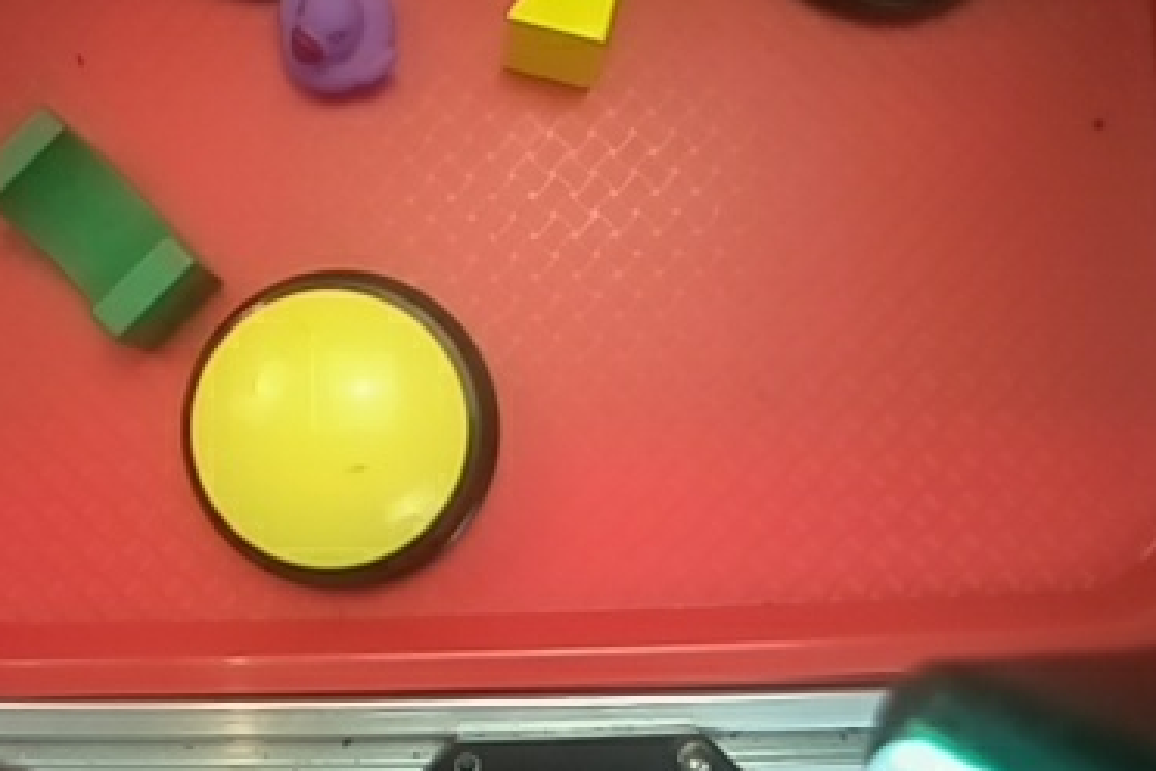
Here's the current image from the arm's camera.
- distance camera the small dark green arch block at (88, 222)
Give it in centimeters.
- 27.6 centimeters
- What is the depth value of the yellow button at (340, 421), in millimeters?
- 255 millimeters
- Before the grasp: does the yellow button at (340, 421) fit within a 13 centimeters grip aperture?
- yes
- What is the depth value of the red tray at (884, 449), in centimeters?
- 28.7 centimeters
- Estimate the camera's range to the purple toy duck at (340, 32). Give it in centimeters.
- 26.6 centimeters
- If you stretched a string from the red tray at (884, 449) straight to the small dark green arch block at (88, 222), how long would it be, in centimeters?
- 22.9 centimeters
